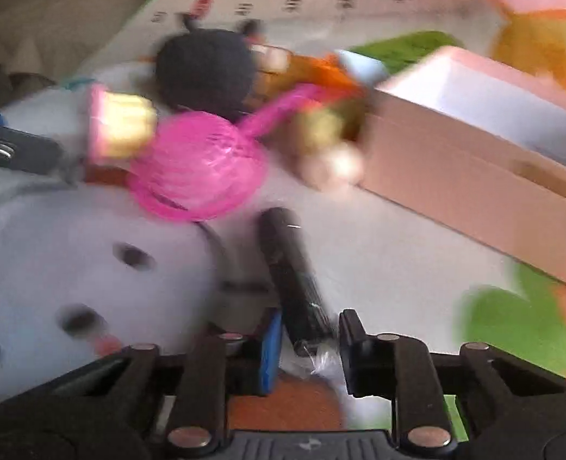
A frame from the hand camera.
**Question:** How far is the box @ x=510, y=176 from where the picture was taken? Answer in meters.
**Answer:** 0.203 meters

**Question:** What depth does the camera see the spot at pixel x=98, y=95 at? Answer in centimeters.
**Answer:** 22.2 centimeters

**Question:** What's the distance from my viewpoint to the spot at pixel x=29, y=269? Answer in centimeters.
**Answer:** 18.7 centimeters

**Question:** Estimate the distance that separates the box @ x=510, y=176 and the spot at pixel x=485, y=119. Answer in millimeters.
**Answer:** 180 millimeters

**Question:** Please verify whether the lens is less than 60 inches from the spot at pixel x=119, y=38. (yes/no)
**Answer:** yes

